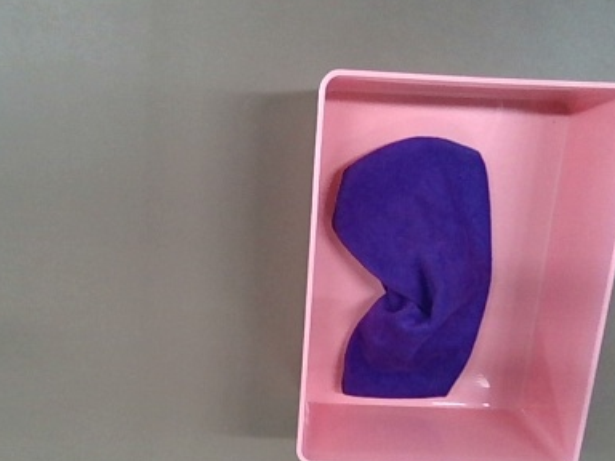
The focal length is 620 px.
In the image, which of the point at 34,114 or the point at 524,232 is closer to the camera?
the point at 34,114

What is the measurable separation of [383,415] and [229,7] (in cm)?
40.0

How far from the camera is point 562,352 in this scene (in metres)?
0.558

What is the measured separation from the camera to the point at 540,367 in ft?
1.957

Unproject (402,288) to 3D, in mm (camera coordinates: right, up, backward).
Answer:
(83, -53, -555)

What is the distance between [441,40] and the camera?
55.6 cm

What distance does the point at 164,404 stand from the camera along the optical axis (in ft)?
1.977

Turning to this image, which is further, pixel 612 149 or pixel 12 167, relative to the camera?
pixel 12 167

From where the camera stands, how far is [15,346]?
580 mm

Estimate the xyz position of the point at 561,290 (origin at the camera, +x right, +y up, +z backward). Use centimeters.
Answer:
(22.6, -5.5, -56.8)

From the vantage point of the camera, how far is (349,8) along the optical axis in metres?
0.545

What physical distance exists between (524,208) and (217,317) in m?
0.304

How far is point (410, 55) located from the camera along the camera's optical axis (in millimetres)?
557

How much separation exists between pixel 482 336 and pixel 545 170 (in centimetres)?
16.6

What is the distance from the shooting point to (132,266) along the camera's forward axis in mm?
573

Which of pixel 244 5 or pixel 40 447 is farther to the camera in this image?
pixel 40 447

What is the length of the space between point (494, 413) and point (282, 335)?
0.740 ft

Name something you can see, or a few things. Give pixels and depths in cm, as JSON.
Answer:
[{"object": "bin", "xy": [591, 277], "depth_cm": 51.9}, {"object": "cloth", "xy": [423, 269], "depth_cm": 54.9}]
